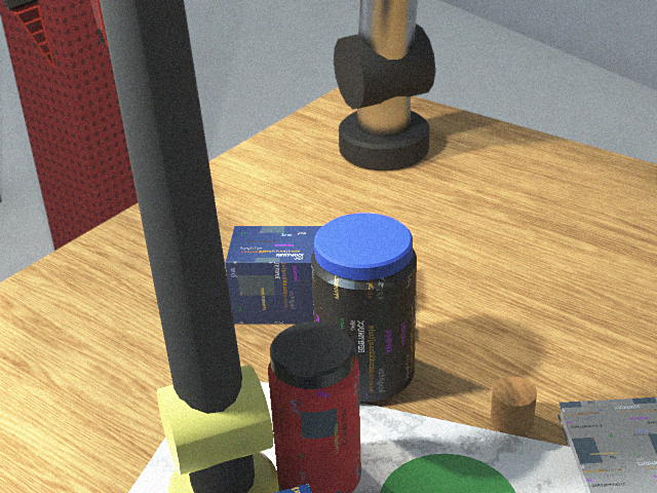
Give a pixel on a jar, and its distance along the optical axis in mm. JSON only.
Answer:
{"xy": [315, 408], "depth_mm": 664}

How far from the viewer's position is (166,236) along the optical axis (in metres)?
0.589

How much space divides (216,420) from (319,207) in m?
0.474

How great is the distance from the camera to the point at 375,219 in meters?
0.790

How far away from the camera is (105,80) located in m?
2.202

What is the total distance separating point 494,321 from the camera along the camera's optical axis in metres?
0.903

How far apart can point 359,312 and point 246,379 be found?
13.2 cm

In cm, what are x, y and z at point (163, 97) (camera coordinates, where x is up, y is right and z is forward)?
(8.5, -9.4, 55.3)

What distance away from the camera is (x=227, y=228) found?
3.459ft

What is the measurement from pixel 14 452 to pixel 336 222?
320 millimetres

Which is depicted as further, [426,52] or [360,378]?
[426,52]

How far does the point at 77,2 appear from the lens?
6.793 ft

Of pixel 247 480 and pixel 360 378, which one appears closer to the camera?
pixel 247 480

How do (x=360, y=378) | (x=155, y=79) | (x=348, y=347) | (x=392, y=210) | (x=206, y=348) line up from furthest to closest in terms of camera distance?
1. (x=392, y=210)
2. (x=360, y=378)
3. (x=348, y=347)
4. (x=206, y=348)
5. (x=155, y=79)

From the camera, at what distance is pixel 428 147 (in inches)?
46.17

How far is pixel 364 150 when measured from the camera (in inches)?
44.71

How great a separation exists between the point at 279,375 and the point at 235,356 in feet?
0.126

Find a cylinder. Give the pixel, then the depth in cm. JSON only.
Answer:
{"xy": [513, 405], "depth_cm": 76.3}

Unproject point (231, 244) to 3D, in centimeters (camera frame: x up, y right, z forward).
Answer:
(0.1, -9.0, 89.7)
